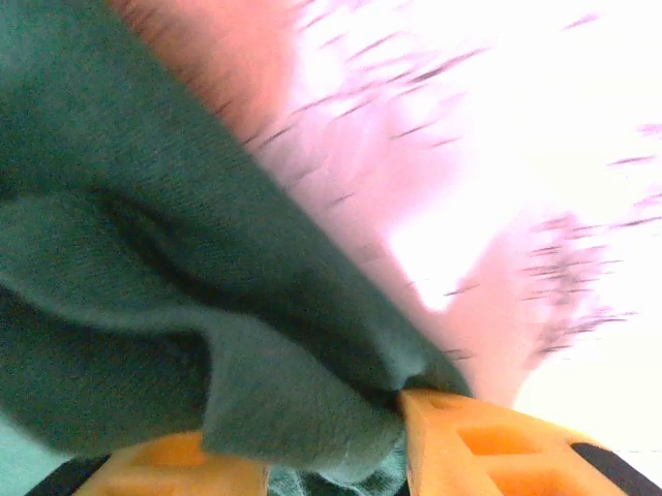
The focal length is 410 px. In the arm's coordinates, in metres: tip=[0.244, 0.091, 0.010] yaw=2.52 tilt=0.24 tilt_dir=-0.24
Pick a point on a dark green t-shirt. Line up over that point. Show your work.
Dark green t-shirt: at (176, 300)
Going straight down, the gripper lands at: (339, 401)
Error right in the image ≈ -0.026 m
Error up in the image ≈ 0.035 m
Image right, in the arm's axes = (cos(yaw), sin(yaw)) = (cos(2.52), sin(2.52)) = (-0.813, 0.582)
Image up, in the arm's axes = (-sin(yaw), cos(yaw)) = (-0.582, -0.813)
Move = error right × image right + error up × image up = -0.026 × (-0.813, 0.582) + 0.035 × (-0.582, -0.813) = (0.001, -0.044) m
New position = tip + move = (0.244, 0.091) + (0.001, -0.044) = (0.245, 0.047) m
Distance to move = √(0.001² + (-0.044)²) = 0.044 m
Lined up before moving (within 0.02 m)? 0.044 ≥ 0.02, so no
